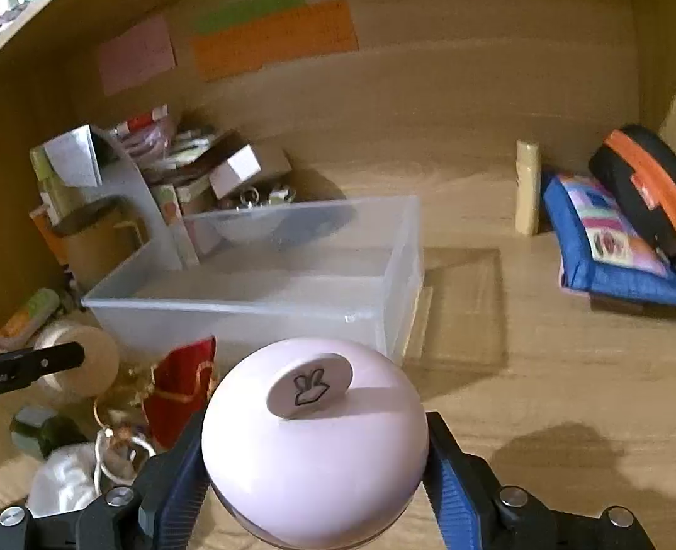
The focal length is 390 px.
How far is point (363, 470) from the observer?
0.077 metres

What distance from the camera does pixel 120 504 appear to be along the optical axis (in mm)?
60

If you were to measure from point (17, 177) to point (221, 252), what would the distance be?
1.161 ft

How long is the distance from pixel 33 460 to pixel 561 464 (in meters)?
0.385

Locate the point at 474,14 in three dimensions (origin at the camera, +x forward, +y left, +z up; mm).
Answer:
(321, -145, 276)

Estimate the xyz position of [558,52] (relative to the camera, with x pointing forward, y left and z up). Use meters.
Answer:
(0.312, -0.233, 0.241)

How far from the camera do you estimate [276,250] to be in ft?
1.274

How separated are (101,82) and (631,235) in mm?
687

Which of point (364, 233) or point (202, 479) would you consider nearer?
point (202, 479)

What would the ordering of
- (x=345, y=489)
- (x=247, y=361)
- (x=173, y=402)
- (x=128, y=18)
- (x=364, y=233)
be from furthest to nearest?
(x=128, y=18), (x=364, y=233), (x=173, y=402), (x=247, y=361), (x=345, y=489)

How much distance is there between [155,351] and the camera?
287mm

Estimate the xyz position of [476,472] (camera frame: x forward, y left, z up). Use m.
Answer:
(0.078, -0.033, -0.045)

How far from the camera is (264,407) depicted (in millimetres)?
85

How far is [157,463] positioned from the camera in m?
0.079

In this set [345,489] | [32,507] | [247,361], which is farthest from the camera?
[32,507]

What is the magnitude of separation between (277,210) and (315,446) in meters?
0.301

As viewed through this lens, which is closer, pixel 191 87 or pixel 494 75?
pixel 494 75

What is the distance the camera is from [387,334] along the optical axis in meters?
0.204

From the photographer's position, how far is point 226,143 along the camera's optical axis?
477 mm

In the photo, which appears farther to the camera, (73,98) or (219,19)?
(73,98)

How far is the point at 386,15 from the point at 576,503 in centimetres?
44.9

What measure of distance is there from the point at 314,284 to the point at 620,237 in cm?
27.9

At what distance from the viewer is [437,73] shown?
371 millimetres
